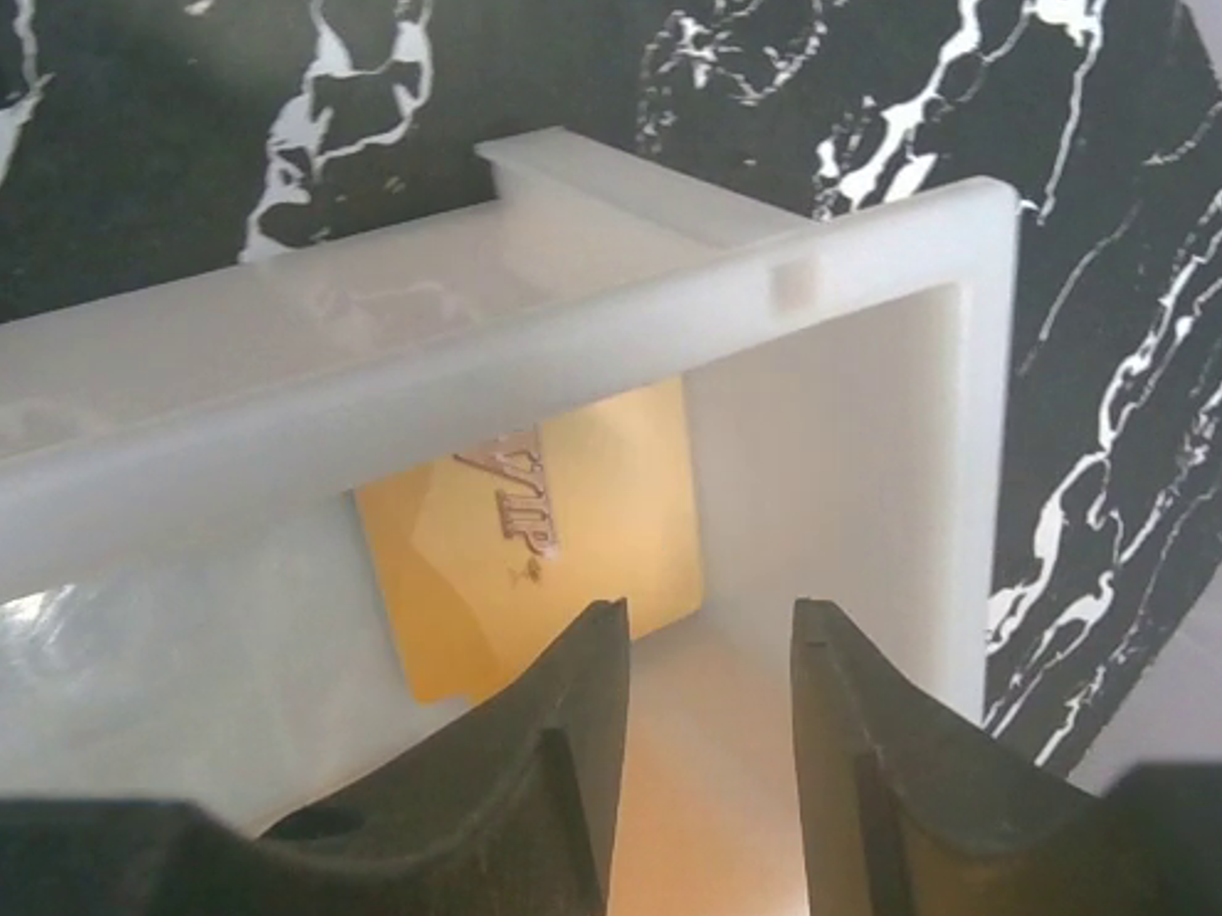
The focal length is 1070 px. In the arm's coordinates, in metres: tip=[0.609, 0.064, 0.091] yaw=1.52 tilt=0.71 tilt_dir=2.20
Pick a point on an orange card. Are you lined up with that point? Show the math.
Orange card: at (527, 534)
Going straight down, the gripper lands at: (503, 473)
Gap right in the picture ≈ 0.004 m
Gap up in the picture ≈ -0.014 m
Picture right, in the arm's axes = (cos(yaw), sin(yaw)) = (cos(1.52), sin(1.52)) = (0.051, 0.999)
Picture up, in the arm's axes = (-sin(yaw), cos(yaw)) = (-0.999, 0.051)
Move = gap right × picture right + gap up × picture up = 0.004 × (0.051, 0.999) + (-0.014) × (-0.999, 0.051) = (0.014, 0.003) m
New position = tip + move = (0.609, 0.064) + (0.014, 0.003) = (0.623, 0.067) m
Distance to move = √(0.014² + 0.003²) = 0.014 m
Lined up (within 0.02 m)? 0.014 < 0.02, so yes
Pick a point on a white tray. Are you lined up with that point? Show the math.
White tray: at (860, 250)
Going straight down, the gripper lands at: (503, 473)
Gap right in the picture ≈ 0.017 m
Gap up in the picture ≈ 0.051 m
Picture right, in the arm's axes = (cos(yaw), sin(yaw)) = (cos(1.52), sin(1.52)) = (0.051, 0.999)
Picture up, in the arm's axes = (-sin(yaw), cos(yaw)) = (-0.999, 0.051)
Move = gap right × picture right + gap up × picture up = 0.017 × (0.051, 0.999) + 0.051 × (-0.999, 0.051) = (-0.050, 0.020) m
New position = tip + move = (0.609, 0.064) + (-0.050, 0.020) = (0.559, 0.084) m
Distance to move = √((-0.050)² + 0.020²) = 0.054 m
Lined up (within 0.02 m)? 0.054 ≥ 0.02, so no
